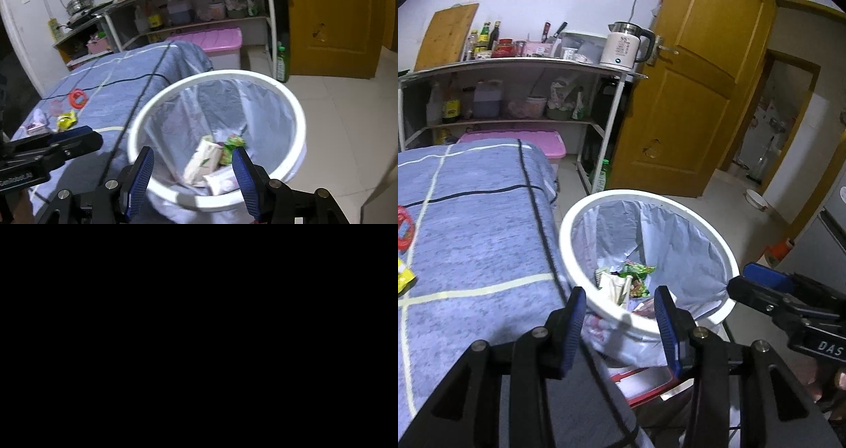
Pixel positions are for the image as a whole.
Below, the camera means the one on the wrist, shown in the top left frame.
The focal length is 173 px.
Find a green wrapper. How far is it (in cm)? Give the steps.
Position in the image: (235, 142)
Endpoints: (219, 162), (241, 137)
Span in the image = sqrt((241 - 219)^2 + (162 - 137)^2) = 33 px
Real span ≈ 6.2 cm
Depth = focal length * real span / span in the image = 173 * 6.2 / 33 = 32.5 cm
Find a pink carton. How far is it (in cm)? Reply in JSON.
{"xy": [222, 183], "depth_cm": 21.7}
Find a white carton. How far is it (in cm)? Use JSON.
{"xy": [203, 160], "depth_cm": 29.7}
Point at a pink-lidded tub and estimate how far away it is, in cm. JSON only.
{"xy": [215, 39], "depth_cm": 95.6}
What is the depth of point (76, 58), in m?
1.292
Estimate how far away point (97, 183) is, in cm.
18.3
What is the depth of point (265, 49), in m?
1.268
